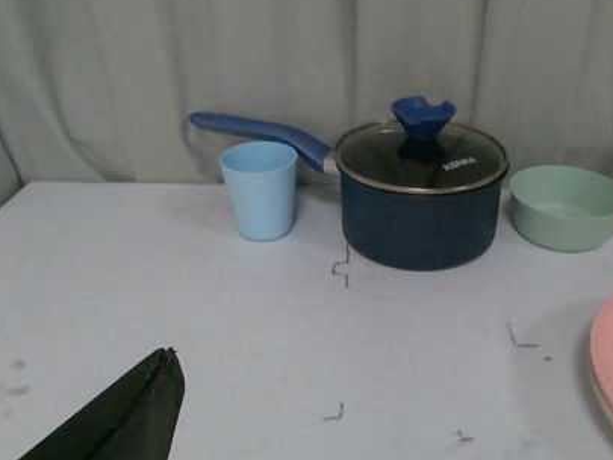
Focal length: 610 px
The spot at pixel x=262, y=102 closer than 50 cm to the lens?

no

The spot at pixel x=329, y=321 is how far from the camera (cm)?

51.6 cm

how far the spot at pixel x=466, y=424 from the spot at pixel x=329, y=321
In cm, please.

15.1 cm

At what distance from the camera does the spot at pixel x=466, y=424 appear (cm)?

41.1 cm

